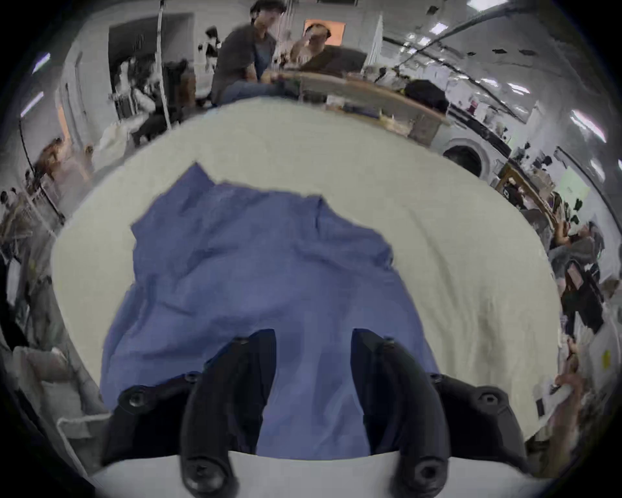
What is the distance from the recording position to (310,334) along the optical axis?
166 mm

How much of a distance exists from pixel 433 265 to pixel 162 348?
14.92 inches

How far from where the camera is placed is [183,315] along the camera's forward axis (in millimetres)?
155

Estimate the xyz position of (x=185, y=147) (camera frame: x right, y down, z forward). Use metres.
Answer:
(-0.307, -0.250, 0.339)

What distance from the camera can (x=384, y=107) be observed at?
0.815 meters

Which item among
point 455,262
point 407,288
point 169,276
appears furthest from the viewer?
point 455,262

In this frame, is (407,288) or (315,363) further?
(407,288)

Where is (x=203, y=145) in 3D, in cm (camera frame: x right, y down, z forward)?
(-25.8, -25.0, 34.9)

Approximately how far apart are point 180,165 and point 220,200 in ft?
0.603

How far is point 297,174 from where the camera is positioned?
321 millimetres

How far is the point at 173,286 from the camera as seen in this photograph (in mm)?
171

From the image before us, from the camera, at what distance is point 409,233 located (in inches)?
11.26

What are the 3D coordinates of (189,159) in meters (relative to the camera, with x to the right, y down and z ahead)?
(-0.261, -0.193, 0.310)

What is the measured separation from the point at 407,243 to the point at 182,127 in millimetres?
708

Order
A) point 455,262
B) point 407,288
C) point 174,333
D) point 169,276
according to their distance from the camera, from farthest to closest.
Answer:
point 455,262
point 407,288
point 169,276
point 174,333

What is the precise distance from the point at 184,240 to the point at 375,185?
34.7 centimetres

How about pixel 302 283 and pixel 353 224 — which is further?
pixel 353 224

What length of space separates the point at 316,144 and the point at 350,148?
0.095 m

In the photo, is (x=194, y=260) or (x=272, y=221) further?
(x=272, y=221)

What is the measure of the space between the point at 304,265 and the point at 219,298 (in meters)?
0.101

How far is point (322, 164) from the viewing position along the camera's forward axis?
35.8cm

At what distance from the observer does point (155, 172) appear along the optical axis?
27.5 cm

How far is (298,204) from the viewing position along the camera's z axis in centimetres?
26.3
